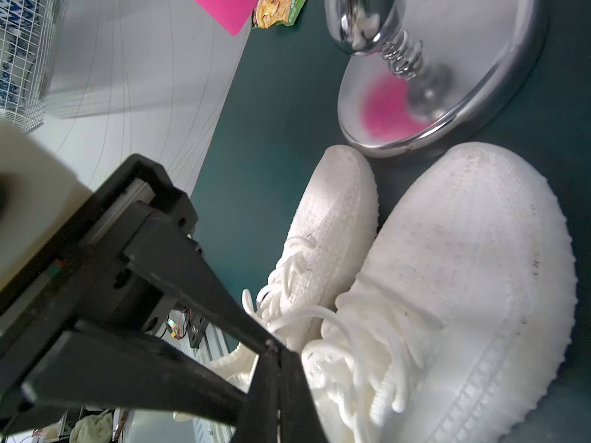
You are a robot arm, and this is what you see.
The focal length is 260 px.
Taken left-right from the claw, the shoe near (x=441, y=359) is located 7.8 cm to the right.
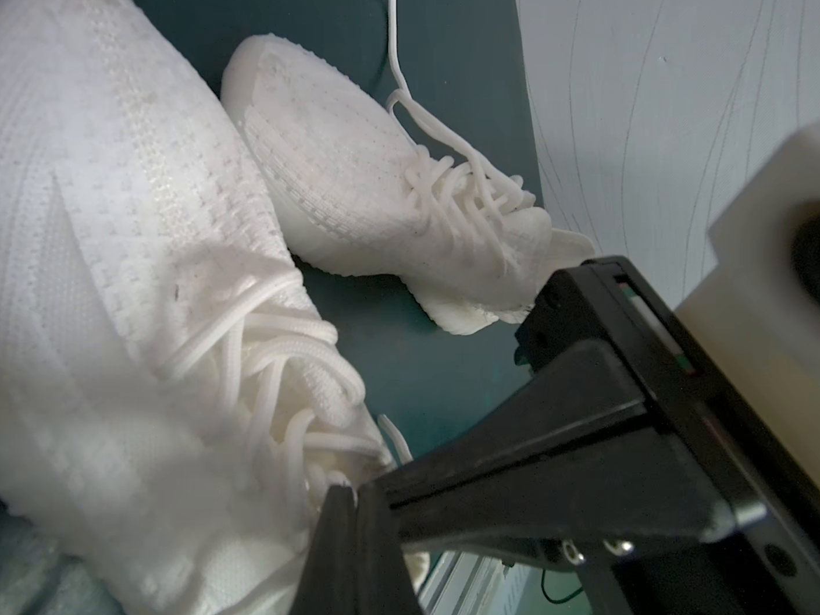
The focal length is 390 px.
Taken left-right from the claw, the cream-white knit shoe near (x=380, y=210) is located 1.0 cm to the right.
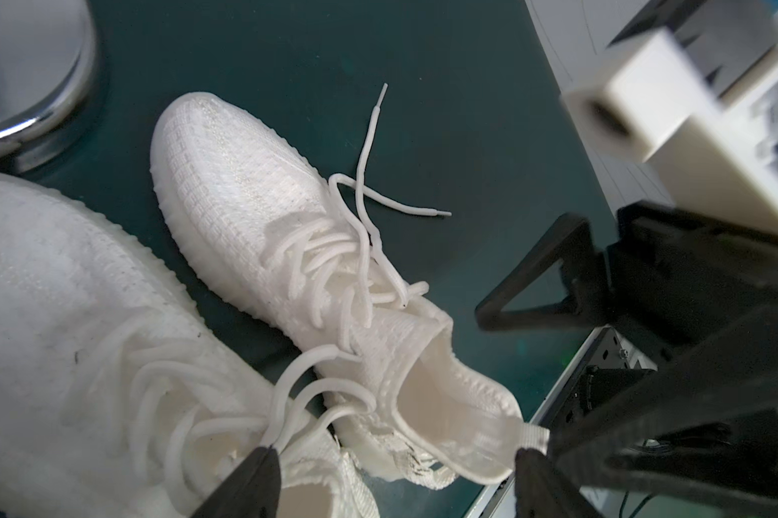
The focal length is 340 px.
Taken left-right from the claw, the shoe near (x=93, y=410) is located 11.0 cm to the left.
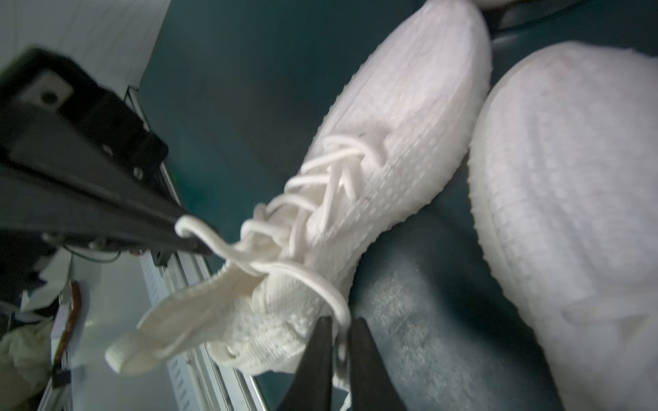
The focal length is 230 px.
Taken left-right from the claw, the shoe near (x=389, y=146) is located 2.7 cm to the right.
